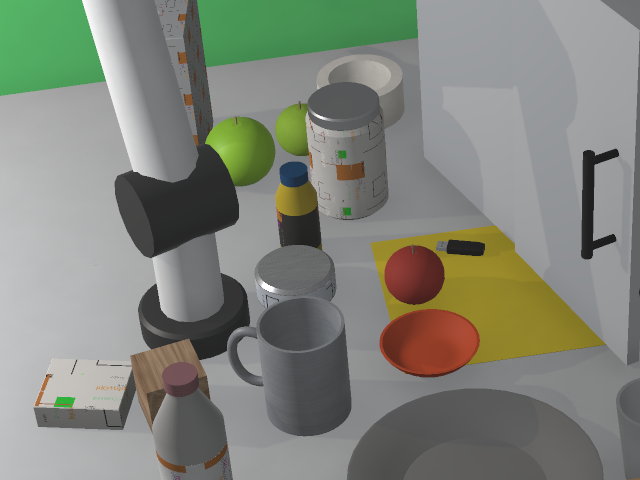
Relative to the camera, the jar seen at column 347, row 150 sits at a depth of 1.90 meters.
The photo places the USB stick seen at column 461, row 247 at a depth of 1.89 meters.
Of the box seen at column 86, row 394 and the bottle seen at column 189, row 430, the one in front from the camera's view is the bottle.
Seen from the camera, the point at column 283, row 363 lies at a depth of 1.64 meters.
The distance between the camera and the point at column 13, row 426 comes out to 1.73 meters.
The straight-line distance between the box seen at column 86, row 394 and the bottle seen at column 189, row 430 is 0.26 meters.
